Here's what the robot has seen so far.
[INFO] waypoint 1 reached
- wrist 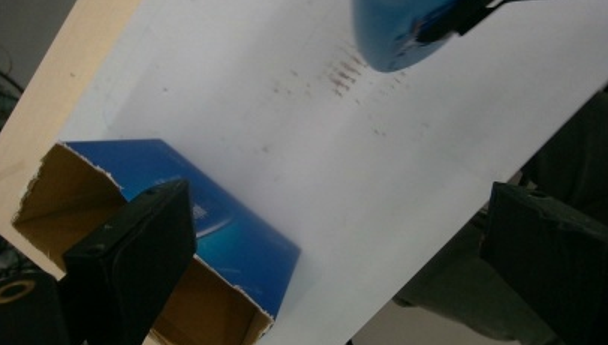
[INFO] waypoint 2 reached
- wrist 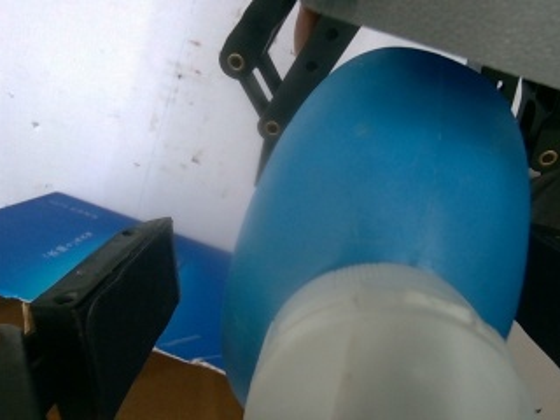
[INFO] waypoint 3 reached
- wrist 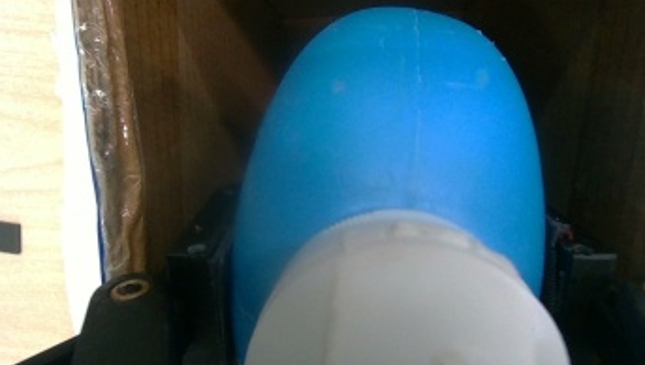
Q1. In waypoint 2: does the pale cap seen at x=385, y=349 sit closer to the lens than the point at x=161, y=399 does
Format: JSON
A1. {"value": true}

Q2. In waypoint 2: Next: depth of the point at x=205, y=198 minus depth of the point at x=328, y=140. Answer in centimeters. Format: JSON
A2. {"value_cm": 30}

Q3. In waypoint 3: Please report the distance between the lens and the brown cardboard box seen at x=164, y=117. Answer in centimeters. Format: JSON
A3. {"value_cm": 8}

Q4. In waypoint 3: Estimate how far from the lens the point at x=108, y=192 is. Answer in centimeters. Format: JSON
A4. {"value_cm": 7}

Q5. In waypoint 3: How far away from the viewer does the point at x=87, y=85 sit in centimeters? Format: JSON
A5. {"value_cm": 7}

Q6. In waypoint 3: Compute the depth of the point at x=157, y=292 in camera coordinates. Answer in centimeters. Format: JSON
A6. {"value_cm": 7}

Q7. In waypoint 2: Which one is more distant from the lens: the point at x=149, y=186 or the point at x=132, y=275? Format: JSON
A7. {"value": "point at x=149, y=186"}

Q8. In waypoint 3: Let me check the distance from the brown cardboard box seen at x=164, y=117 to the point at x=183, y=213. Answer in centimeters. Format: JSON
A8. {"value_cm": 2}

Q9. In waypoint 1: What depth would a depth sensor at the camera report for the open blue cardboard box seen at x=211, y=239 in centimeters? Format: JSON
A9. {"value_cm": 32}

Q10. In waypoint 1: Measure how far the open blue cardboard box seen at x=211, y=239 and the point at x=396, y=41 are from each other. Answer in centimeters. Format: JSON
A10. {"value_cm": 24}

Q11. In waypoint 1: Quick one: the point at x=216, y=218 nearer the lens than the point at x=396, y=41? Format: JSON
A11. {"value": false}

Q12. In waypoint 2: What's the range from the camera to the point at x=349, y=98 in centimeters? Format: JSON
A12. {"value_cm": 8}

